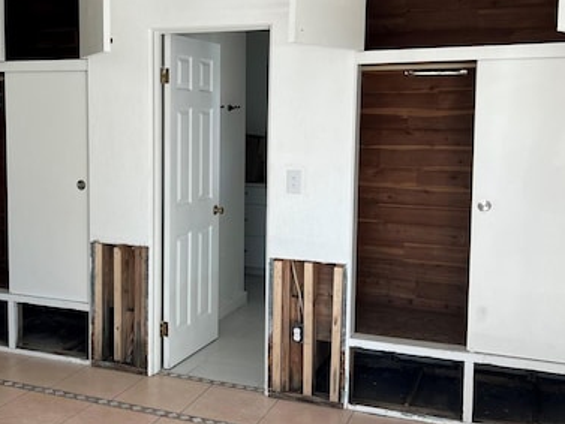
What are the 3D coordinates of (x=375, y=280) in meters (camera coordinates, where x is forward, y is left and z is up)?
(4.81, -0.60, -0.45)

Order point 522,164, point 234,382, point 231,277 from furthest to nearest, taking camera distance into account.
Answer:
1. point 231,277
2. point 234,382
3. point 522,164

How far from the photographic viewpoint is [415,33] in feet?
13.7

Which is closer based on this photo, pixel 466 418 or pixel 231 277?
pixel 466 418

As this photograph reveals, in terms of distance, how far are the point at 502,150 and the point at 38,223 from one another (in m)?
2.83

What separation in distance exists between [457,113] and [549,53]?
0.99 metres

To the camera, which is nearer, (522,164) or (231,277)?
(522,164)

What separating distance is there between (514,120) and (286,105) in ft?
3.79

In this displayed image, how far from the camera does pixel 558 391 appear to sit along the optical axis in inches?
161

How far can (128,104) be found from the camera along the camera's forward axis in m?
4.19

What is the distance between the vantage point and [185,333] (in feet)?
15.2

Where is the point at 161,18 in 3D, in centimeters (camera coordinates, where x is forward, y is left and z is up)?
(407, 70, 112)

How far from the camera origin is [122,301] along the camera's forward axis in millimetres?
4365

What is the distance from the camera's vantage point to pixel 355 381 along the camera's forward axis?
14.0ft

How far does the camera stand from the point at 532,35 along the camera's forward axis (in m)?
3.97

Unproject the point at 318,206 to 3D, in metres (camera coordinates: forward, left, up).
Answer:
(3.95, -0.19, 0.03)

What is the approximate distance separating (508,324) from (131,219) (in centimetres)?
217

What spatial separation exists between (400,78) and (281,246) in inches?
53.8

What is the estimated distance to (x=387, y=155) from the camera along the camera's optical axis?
4.65 m

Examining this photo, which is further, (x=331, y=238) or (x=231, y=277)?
(x=231, y=277)

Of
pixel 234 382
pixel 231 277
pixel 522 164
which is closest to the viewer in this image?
pixel 522 164

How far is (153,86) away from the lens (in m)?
4.16

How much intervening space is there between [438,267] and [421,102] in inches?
41.0
